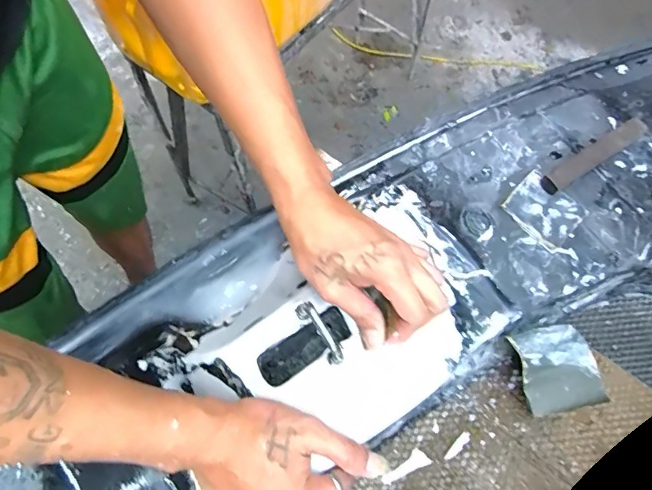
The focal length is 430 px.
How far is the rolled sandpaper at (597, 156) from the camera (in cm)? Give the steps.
Edge pixels: (542, 187), (642, 121)
Real size ~ 12.5 cm
Size in pixels = sqrt((642 - 542)**2 + (187 - 121)**2) = 120 px
Distance from the camera = focal length * real size / size in pixels = 430 * 12.5 / 120 = 44.8 cm
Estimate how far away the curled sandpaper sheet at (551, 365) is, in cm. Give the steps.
Edge pixels: (544, 326), (570, 410)
Real size ~ 8.3 cm
Size in pixels = sqrt((570 - 544)**2 + (410 - 326)**2) = 88 px
Distance from the camera = focal length * real size / size in pixels = 430 * 8.3 / 88 = 40.6 cm
